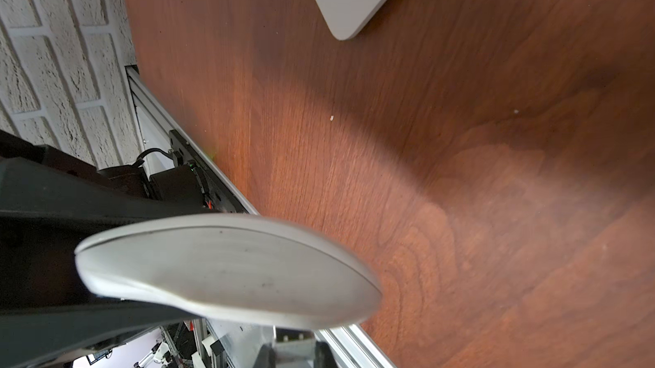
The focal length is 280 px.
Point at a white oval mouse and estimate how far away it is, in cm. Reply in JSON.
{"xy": [241, 267], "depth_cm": 8.2}
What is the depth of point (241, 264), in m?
0.08
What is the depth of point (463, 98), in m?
0.12
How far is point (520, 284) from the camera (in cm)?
13.0
